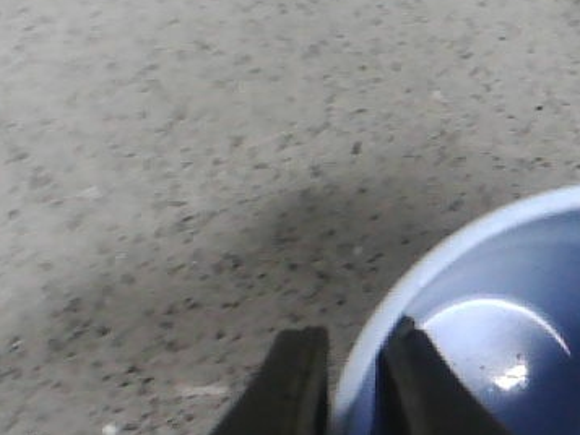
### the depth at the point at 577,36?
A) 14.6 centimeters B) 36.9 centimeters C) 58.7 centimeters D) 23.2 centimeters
D

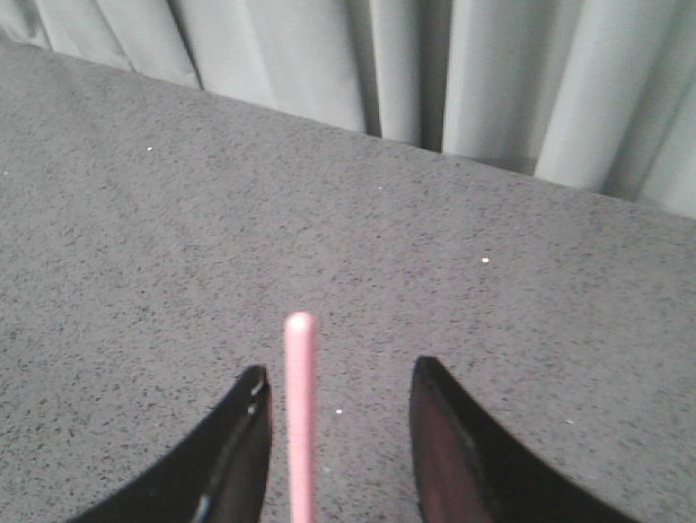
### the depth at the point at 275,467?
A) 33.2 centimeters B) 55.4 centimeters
A

